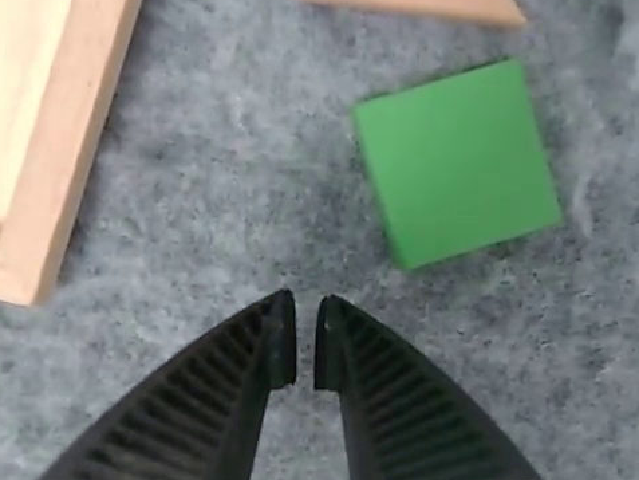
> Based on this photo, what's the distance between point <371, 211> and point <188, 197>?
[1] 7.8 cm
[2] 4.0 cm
[2]
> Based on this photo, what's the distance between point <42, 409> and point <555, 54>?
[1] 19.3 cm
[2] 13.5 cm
[2]
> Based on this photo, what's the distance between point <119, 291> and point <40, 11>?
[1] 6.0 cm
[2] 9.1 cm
[1]
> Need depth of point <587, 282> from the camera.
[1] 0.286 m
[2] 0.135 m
[2]
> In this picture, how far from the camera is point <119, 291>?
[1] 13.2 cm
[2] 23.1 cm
[1]
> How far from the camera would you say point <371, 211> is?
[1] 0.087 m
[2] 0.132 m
[2]
